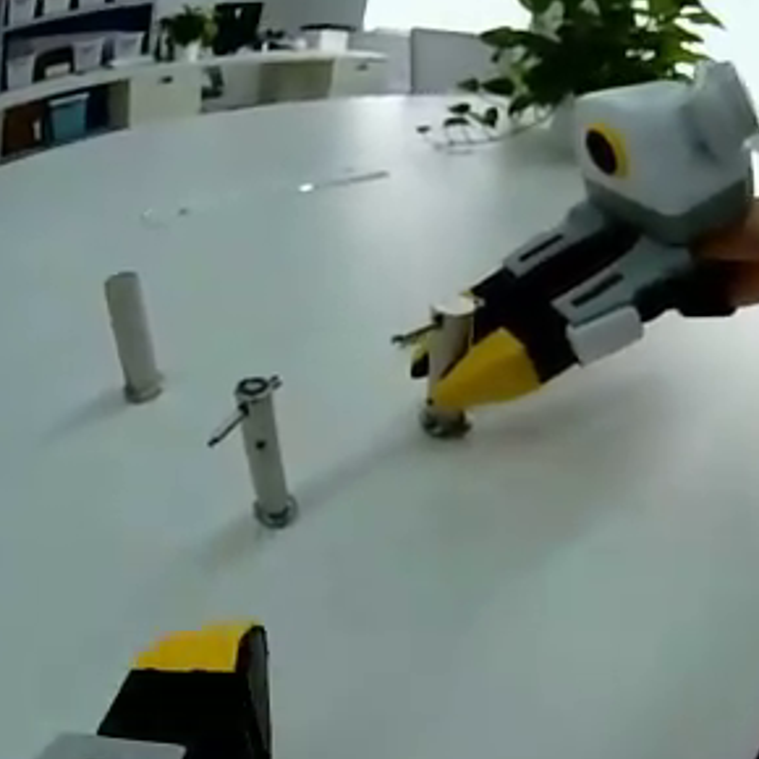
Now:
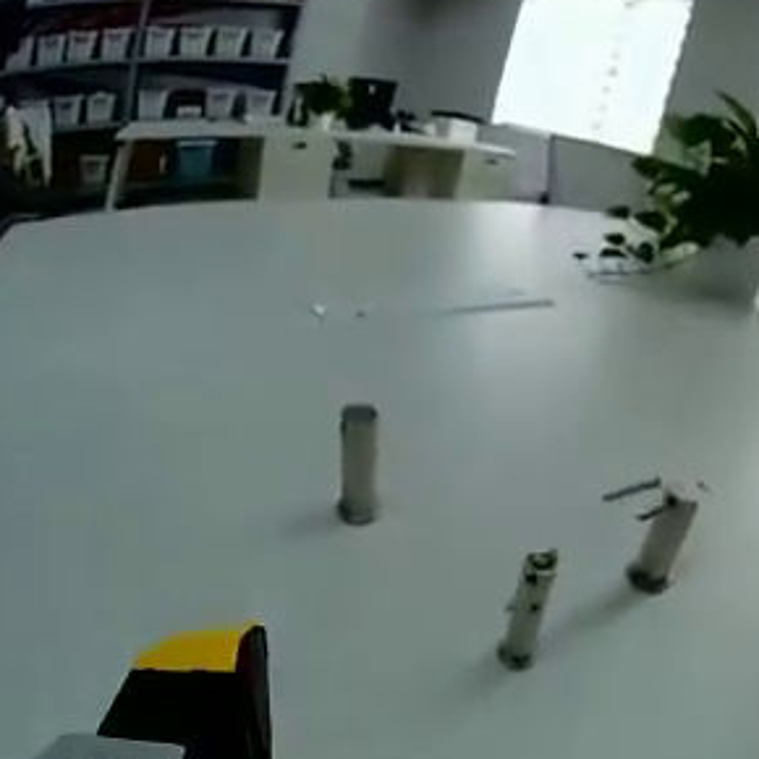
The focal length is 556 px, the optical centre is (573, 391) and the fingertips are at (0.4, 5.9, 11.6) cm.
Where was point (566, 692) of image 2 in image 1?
[334, 545]
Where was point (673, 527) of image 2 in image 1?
[446, 349]
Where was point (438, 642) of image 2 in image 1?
[198, 510]
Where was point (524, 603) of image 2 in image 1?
[249, 440]
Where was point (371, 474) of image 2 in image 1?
[147, 346]
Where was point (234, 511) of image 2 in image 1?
[36, 413]
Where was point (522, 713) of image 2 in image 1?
[286, 573]
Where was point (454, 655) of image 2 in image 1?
[210, 520]
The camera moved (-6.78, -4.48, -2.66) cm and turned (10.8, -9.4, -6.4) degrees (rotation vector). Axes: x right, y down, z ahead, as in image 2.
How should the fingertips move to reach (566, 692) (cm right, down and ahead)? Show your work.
Match in image 1: (334, 545)
Lens distortion: too large to triangulate
Estimated depth: about 22.1 cm
Right of the camera: about -0.3 cm
Down from the camera: about 13.4 cm
Offset = (right, down, depth) - fingertips = (-0.3, 13.4, 22.1) - (0.4, 5.9, 11.6) = (-0.7, 7.5, 10.5) cm
Between the fingers? no
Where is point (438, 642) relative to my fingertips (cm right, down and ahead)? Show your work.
Match in image 1: (198, 510)
Lens distortion: too large to triangulate
Estimated depth: about 22.8 cm
Right of the camera: about -6.1 cm
Down from the camera: about 11.4 cm
Offset = (right, down, depth) - fingertips = (-6.1, 11.4, 22.8) - (0.4, 5.9, 11.6) = (-6.5, 5.5, 11.2) cm
Between the fingers? no
